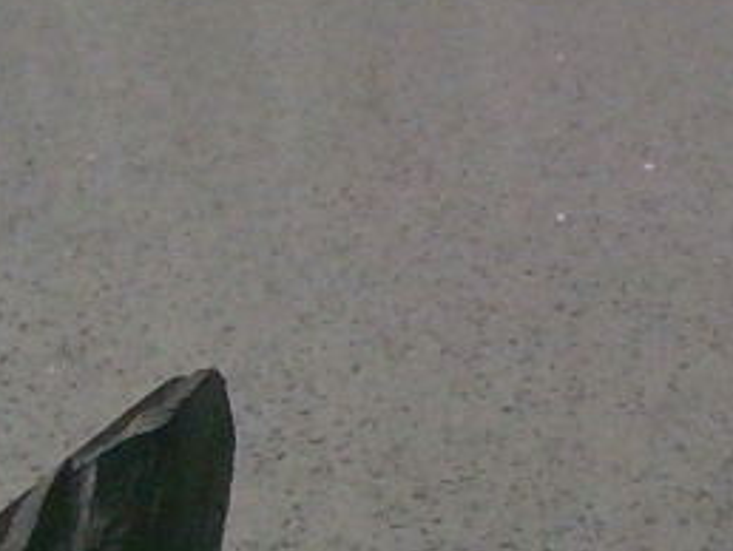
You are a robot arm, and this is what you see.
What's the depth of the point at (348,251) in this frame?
Estimated at 39.4 centimetres.
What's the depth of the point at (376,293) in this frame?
Estimated at 37.2 centimetres.
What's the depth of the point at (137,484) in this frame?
Estimated at 8.6 centimetres.
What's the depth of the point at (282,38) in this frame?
Estimated at 55.0 centimetres.
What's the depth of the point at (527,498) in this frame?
Estimated at 29.4 centimetres.
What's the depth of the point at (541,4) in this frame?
Estimated at 57.5 centimetres.
